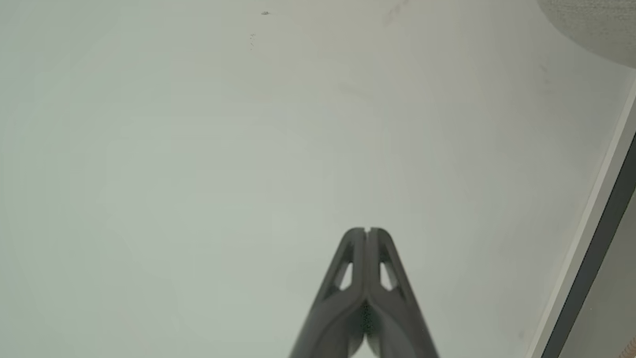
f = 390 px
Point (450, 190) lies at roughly 58 centimeters from the camera.
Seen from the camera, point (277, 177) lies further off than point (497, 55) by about 9 centimeters.
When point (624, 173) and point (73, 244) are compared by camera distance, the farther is point (73, 244).
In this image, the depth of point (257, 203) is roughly 61 centimeters.
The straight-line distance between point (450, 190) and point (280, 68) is 31 centimeters.
